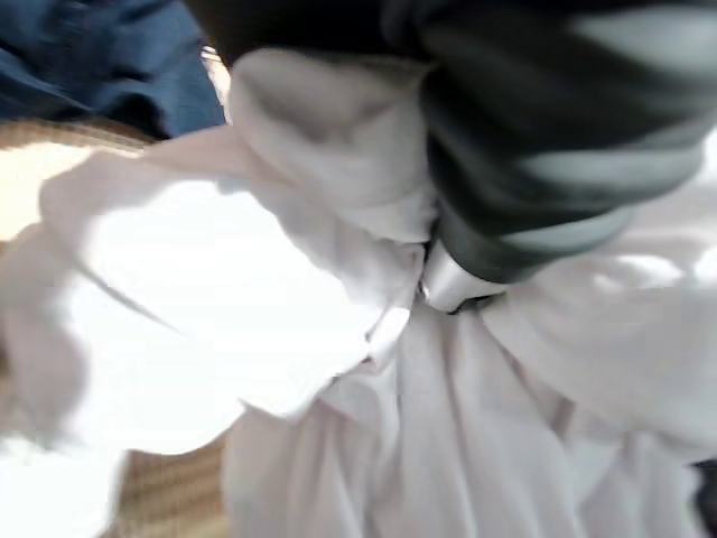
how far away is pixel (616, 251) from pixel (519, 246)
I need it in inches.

Approx. 0.9 inches

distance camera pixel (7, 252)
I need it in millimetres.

Approx. 90 millimetres

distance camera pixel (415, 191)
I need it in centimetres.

Approx. 7.4 centimetres

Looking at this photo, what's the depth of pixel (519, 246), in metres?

Approx. 0.073 metres

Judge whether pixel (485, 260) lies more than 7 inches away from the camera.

No

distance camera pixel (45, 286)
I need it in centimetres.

Approx. 8.5 centimetres

